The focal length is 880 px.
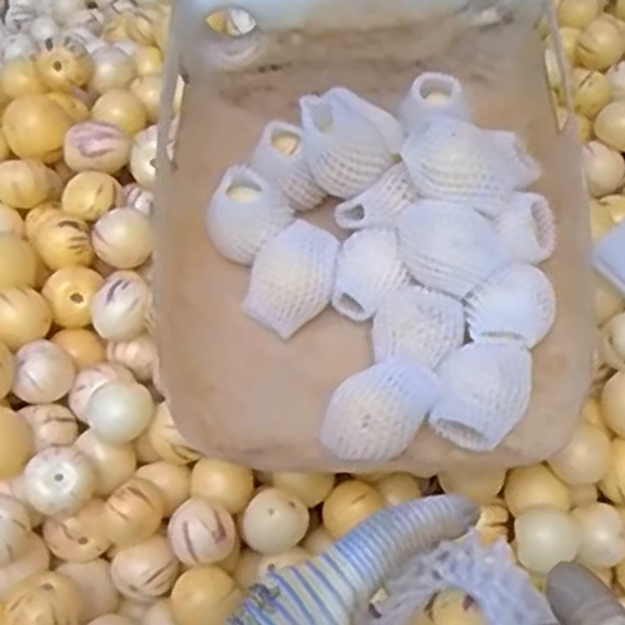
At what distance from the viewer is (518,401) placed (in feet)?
2.160

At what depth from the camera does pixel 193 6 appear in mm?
747

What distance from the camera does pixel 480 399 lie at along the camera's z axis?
0.659m

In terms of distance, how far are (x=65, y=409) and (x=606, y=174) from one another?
1.955ft

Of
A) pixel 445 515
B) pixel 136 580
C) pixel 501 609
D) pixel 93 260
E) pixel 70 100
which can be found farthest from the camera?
pixel 70 100

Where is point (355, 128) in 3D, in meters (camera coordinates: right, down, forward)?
(0.037, -0.158, 0.747)

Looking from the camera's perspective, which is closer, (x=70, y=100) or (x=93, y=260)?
(x=93, y=260)

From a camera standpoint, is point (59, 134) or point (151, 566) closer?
point (151, 566)

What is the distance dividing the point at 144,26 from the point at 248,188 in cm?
47.2

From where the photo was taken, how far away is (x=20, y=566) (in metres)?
0.737

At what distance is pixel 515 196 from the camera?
73.9 cm

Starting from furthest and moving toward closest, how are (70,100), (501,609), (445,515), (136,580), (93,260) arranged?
(70,100) → (93,260) → (136,580) → (445,515) → (501,609)

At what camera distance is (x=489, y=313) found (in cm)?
71.9

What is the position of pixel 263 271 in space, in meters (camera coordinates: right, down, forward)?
(-0.042, -0.035, 0.759)

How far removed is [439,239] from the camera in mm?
717

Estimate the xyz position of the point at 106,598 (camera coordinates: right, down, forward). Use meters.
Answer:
(-0.171, 0.239, 0.748)

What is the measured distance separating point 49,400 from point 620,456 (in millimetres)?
510

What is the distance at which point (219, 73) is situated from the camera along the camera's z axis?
0.820m

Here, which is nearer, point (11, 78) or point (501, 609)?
point (501, 609)

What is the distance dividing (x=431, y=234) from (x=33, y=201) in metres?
0.429

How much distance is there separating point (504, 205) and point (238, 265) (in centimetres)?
23.6

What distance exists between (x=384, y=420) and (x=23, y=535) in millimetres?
295

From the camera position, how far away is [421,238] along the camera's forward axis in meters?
0.727
